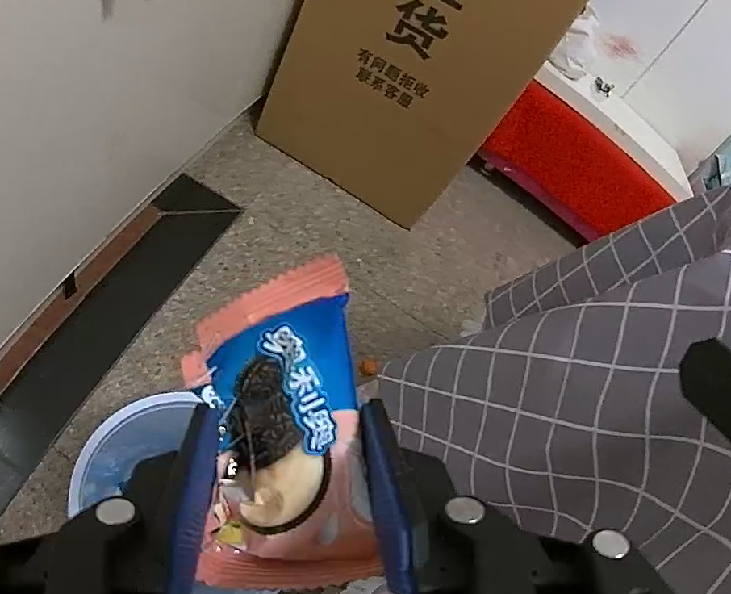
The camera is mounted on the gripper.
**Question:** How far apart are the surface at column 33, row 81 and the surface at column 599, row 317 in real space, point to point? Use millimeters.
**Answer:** Roughly 505 mm.

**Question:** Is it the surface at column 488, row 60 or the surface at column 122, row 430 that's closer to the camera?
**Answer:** The surface at column 122, row 430 is in front.

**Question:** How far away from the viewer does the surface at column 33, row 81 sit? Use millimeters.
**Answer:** Somewhere near 355 mm.

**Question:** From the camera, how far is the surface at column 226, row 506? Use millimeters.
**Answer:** 111 mm from the camera.

